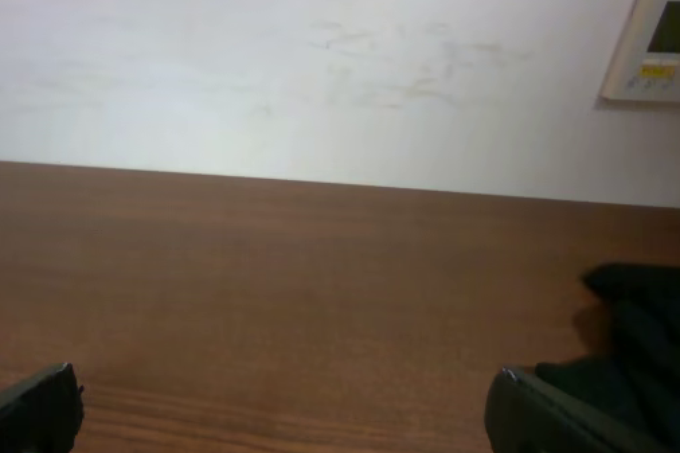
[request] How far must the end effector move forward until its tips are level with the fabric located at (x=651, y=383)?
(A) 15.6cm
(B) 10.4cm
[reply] (A) 15.6cm
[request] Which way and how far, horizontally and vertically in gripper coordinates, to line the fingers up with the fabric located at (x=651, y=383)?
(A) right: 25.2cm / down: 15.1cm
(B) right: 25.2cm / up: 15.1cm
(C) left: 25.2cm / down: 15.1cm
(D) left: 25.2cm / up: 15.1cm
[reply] (A) right: 25.2cm / down: 15.1cm
